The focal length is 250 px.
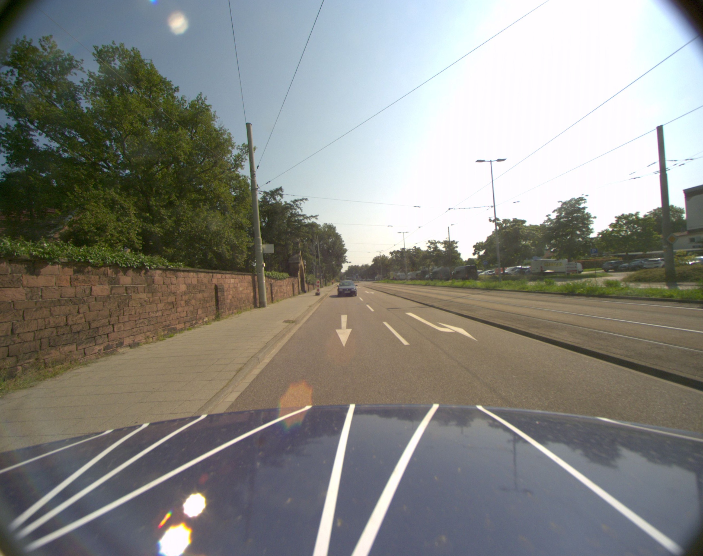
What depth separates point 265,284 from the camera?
15767 mm

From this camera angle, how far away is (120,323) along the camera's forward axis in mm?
5573

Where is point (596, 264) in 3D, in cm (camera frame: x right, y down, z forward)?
(5017, -345, 5096)

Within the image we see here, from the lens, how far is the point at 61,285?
4424mm

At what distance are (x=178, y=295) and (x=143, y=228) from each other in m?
12.2

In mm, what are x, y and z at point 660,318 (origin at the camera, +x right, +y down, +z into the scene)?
(8572, 1058, 6876)

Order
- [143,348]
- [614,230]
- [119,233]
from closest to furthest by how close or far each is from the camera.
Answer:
[143,348], [119,233], [614,230]

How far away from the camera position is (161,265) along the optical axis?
23.4 ft

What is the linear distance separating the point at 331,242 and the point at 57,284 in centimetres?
6315

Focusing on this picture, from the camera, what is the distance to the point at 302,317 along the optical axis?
10342 millimetres

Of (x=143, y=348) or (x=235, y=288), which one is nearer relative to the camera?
(x=143, y=348)

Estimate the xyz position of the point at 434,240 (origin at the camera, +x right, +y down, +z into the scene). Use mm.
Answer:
(18409, -9107, 55727)

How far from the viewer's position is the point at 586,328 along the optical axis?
645 centimetres

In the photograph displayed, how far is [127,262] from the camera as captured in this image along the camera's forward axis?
19.6ft

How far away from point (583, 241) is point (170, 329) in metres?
42.0

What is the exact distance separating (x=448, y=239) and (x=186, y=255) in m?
50.9

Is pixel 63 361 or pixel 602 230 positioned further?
pixel 602 230

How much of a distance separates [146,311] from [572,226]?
3963 cm

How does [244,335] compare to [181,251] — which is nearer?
[244,335]

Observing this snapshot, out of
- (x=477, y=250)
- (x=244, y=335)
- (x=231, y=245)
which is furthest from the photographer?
(x=477, y=250)

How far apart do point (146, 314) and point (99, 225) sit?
10.3 meters

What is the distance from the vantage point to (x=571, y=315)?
8260 millimetres

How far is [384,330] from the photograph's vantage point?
787 cm
